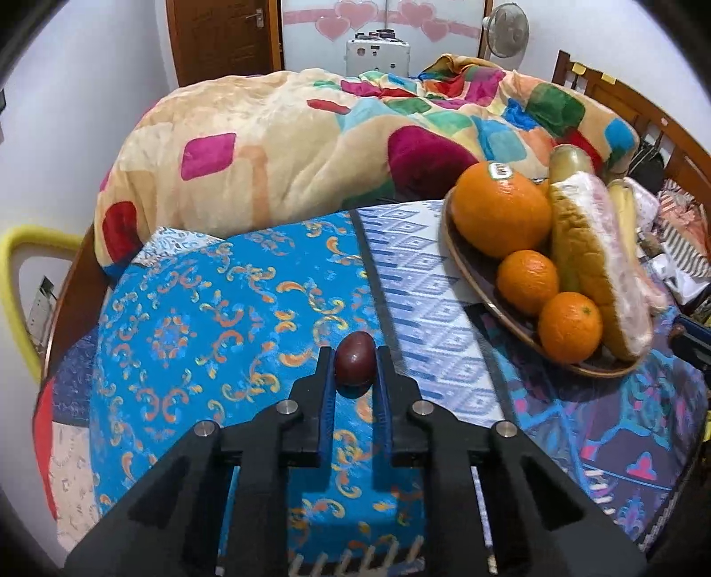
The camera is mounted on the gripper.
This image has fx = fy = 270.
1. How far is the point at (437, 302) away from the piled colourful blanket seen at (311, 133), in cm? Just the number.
33.1
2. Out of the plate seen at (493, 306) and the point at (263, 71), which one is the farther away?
point at (263, 71)
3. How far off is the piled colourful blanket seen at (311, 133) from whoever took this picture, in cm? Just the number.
35.5
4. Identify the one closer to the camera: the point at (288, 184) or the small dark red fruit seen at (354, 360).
small dark red fruit seen at (354, 360)
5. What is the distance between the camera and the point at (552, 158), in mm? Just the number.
131
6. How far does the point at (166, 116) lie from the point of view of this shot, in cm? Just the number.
35.7
